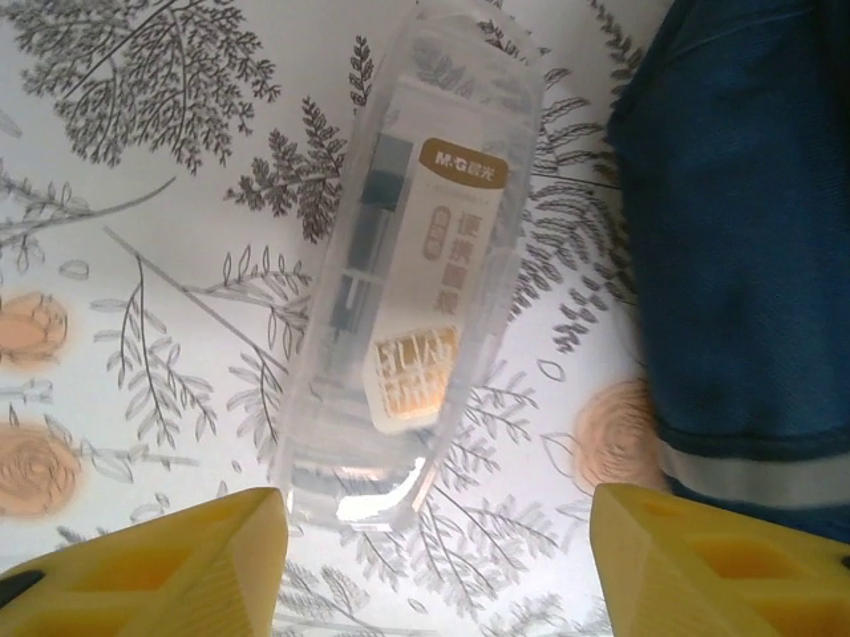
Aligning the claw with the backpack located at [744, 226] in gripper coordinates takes 6.4 cm right and 4.3 cm up.
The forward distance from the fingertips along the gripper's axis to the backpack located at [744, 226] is 3.5 cm.
